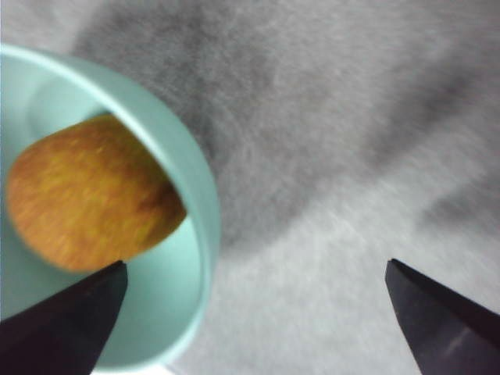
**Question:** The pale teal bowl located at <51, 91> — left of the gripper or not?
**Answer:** yes

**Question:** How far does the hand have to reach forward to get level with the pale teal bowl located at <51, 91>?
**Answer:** Something like 1.3in.

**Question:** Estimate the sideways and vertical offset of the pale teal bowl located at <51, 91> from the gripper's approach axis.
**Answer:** Move the gripper 3.1in to the left and 2.3in up.

